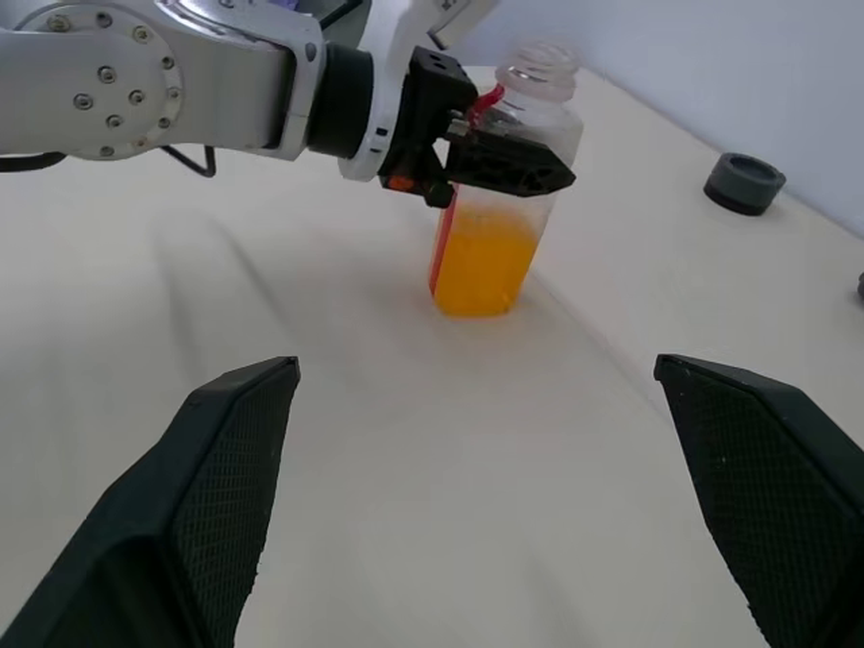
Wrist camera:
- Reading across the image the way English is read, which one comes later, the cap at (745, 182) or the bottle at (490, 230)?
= the cap
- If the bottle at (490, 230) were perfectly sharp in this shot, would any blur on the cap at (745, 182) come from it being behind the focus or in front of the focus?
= behind the focus
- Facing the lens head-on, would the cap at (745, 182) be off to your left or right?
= left
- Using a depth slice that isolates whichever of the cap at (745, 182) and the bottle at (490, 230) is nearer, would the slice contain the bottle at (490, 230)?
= yes
